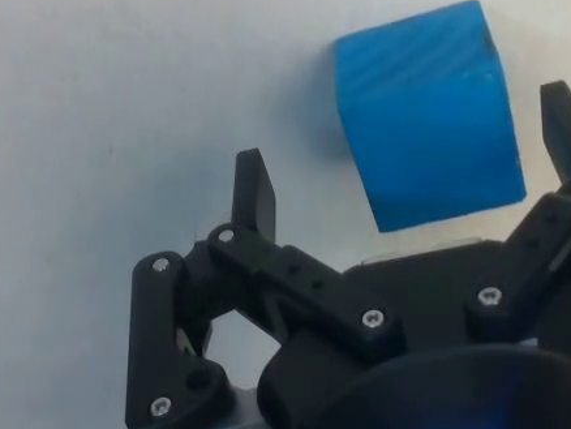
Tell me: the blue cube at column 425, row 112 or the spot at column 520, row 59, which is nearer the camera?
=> the blue cube at column 425, row 112
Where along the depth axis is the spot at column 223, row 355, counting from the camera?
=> roughly 37.3cm
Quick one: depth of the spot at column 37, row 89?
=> roughly 29.8cm
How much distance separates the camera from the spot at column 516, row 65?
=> roughly 27.9cm
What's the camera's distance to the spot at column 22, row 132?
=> roughly 31.0cm
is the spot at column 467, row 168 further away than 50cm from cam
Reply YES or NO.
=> NO
